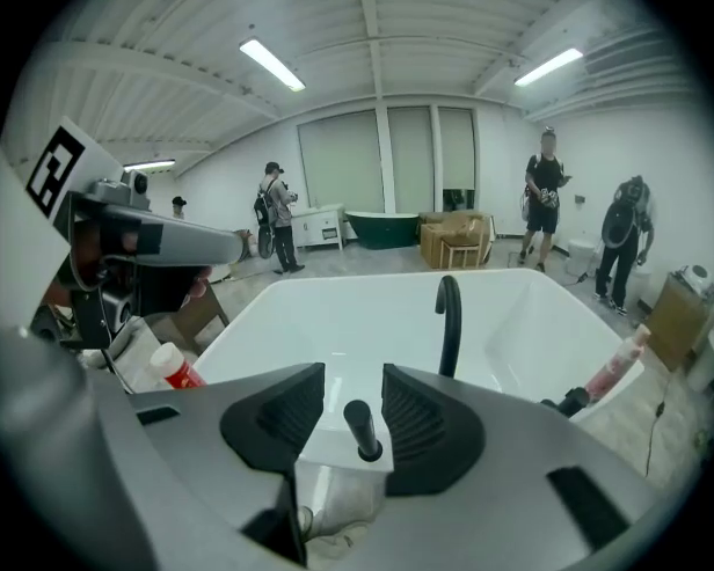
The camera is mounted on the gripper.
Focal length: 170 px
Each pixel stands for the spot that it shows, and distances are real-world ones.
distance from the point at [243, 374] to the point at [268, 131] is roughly 4.28 metres
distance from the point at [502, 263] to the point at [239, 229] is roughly 5.37 metres
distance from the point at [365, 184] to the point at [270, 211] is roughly 1.93 metres
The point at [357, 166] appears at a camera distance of 2.95 metres.
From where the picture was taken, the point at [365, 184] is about 3.11 metres away.
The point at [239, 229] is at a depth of 3.77 metres.
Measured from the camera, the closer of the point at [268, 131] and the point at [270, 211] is the point at [270, 211].
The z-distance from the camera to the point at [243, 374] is 0.62 metres.
